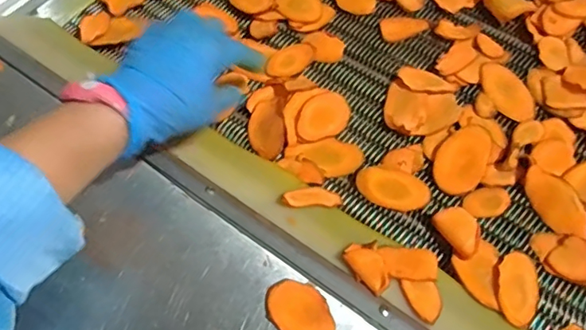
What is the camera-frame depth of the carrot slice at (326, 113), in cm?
48.5
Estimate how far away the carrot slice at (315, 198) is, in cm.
43.3
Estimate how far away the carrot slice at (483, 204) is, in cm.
45.0
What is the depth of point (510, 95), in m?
0.501
